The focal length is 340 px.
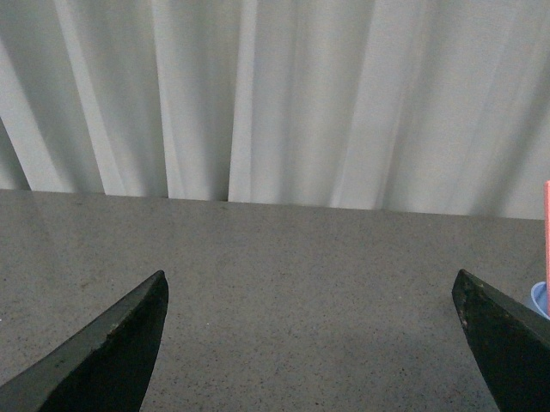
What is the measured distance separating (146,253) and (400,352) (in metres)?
0.39

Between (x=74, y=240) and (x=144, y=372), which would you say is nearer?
(x=144, y=372)

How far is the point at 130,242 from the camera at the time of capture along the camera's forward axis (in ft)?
1.84

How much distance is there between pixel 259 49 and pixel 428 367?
0.48 metres

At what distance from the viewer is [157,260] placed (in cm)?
52.5

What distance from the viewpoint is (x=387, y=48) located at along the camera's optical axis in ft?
1.66

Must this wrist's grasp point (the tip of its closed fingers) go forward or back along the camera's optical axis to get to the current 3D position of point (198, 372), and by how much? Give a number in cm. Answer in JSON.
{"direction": "forward", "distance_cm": 26.7}

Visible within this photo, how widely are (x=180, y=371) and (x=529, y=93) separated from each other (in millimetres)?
654

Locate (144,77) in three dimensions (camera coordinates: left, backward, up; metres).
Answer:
(0.223, -0.585, 0.229)

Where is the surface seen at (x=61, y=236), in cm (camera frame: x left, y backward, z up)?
(35.8, -57.1, -4.3)

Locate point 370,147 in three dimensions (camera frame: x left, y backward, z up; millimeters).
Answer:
(-167, -595, 111)

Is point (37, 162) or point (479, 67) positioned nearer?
point (479, 67)

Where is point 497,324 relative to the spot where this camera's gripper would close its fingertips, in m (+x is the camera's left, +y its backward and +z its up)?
(-0.044, 0.020, -0.006)

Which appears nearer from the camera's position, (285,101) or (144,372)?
(144,372)

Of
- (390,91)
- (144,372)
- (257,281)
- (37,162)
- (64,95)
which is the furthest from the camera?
(37,162)

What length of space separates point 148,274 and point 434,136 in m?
0.51

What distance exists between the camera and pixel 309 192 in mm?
680

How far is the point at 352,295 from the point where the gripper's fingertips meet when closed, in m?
0.40

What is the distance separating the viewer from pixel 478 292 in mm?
88

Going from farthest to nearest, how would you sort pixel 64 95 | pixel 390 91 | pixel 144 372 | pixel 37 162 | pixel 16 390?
pixel 37 162, pixel 64 95, pixel 390 91, pixel 144 372, pixel 16 390

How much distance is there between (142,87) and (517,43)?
23.35 inches

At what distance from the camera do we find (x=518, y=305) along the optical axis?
0.269 ft

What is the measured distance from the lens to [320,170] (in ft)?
2.13

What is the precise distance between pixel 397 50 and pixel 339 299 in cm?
37.3

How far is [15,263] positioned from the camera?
0.51 metres

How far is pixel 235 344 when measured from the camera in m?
0.40

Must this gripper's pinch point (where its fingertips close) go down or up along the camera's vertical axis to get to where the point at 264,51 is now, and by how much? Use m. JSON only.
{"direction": "up", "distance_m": 0.264}
